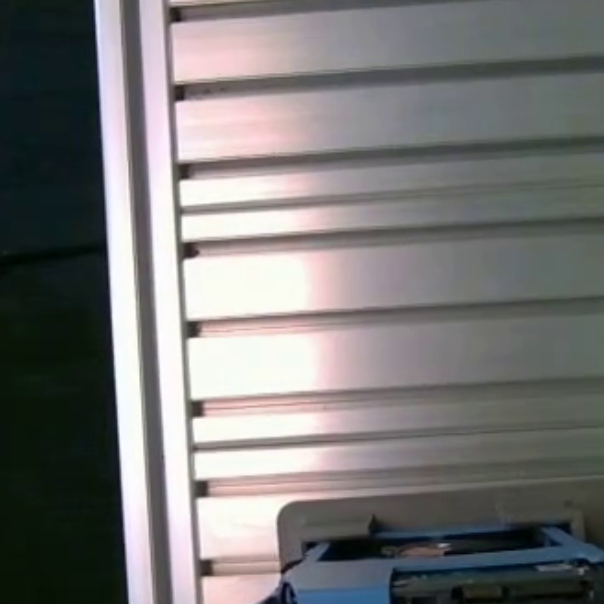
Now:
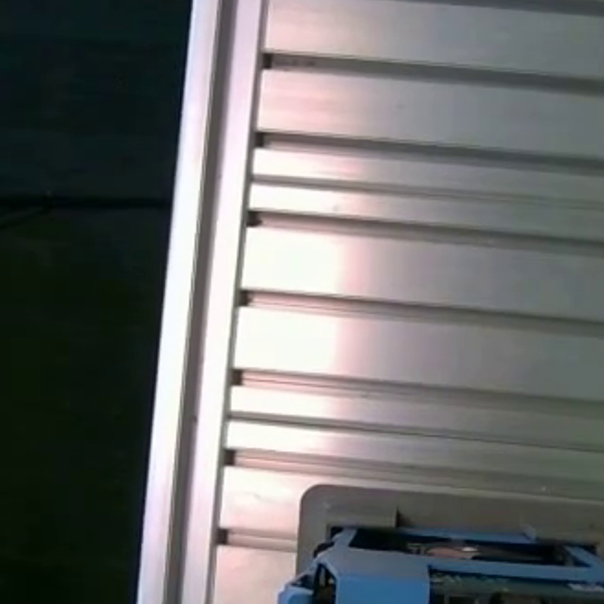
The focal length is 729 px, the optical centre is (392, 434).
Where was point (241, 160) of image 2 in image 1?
[168, 194]
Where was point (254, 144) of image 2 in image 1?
[178, 176]
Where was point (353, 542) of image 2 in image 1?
[324, 555]
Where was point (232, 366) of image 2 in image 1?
[190, 398]
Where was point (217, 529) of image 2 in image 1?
[199, 561]
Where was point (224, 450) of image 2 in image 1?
[195, 482]
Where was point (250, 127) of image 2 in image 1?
[172, 160]
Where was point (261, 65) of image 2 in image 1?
[174, 97]
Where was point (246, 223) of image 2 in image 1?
[183, 255]
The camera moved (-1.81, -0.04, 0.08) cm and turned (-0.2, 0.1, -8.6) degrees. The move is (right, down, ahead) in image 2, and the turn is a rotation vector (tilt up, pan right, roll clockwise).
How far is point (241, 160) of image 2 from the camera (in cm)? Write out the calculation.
Match in image 1: (168, 194)
Lens distortion: small
With the camera's turn undone = (168, 194) rotated by (0.2, -0.1, 8.6) degrees = (205, 160)
Shift in x = 205 - 241 = -36 px
Pixels from centre = 205 - 392 = -187 px
Depth = (focal length × move right - pixels from centre × move ahead) / shift = (729 × (-1.81) - (-187) × 0.08) / (-36) = (-1319.49 - (-14.96)) / (-36) = -1304.53 / (-36) = 36.2 cm
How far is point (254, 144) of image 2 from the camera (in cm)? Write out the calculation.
Match in image 1: (178, 176)
Lens distortion: small
With the camera's turn undone = (178, 176) rotated by (0.2, -0.1, 8.6) degrees = (218, 144)
Shift in x = 218 - 254 = -36 px
Pixels from centre = 218 - 392 = -174 px
Depth = (focal length × move right - pixels from centre × move ahead) / shift = (729 × (-1.81) - (-174) × 0.08) / (-36) = (-1319.49 - (-13.92)) / (-36) = -1305.57 / (-36) = 36.3 cm
